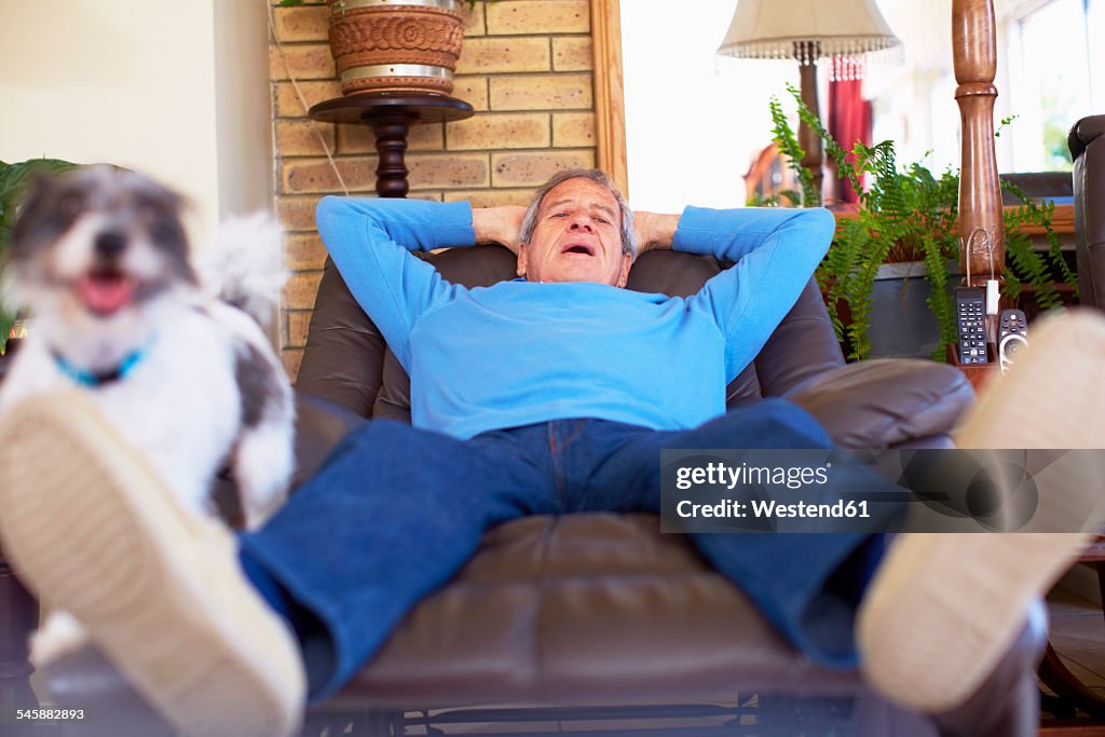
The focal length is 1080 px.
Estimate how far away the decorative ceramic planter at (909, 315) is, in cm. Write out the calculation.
Endpoints: (913, 262), (913, 357)
Physical size ≈ 22.5 cm
Size in pixels = 357 − 262 = 95 px
Distance from the camera = focal length × physical size ÷ size in pixels = 1080 × 22.5 ÷ 95 = 255.8 cm
